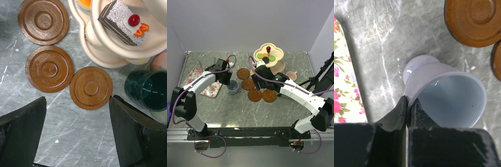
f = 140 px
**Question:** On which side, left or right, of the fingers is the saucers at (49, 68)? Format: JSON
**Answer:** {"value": "left"}

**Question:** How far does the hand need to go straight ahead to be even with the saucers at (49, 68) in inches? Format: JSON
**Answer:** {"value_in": 5.8}

